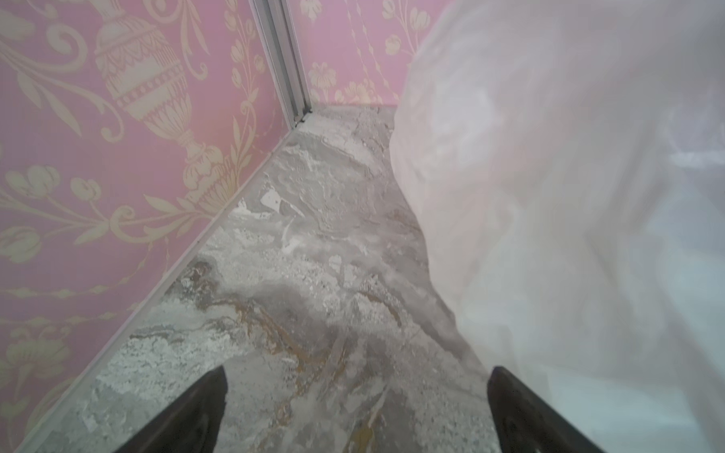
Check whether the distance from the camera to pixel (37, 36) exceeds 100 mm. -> Yep.
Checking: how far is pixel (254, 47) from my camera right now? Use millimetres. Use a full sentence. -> From where the picture was taken, pixel (254, 47) is about 375 mm away.
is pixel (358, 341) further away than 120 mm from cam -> Yep.
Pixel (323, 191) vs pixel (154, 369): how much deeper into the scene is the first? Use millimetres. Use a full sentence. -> Along the optical axis, pixel (323, 191) lies beyond pixel (154, 369) by 105 mm.
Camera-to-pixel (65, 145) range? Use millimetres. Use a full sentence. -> The distance from the camera to pixel (65, 145) comes out to 205 mm.
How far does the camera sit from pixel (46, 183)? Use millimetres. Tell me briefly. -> From the lens, pixel (46, 183) is about 198 mm away.
